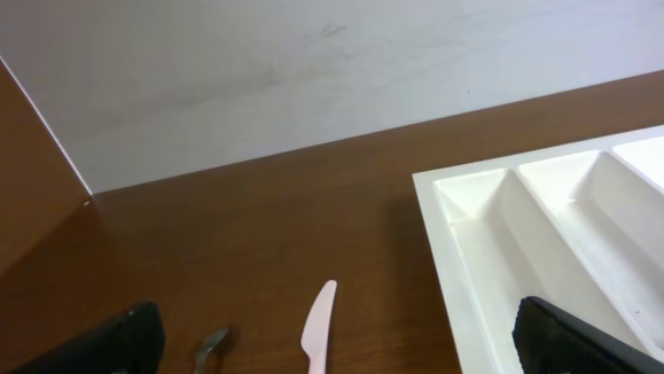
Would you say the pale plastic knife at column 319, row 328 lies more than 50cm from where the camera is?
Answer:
no
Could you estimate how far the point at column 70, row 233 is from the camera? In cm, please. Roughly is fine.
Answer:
approximately 58cm
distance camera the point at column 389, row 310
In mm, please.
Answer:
approximately 301mm
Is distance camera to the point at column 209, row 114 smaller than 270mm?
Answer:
no
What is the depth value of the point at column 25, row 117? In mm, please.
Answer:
approximately 602mm
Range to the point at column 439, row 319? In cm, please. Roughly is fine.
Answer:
approximately 28cm
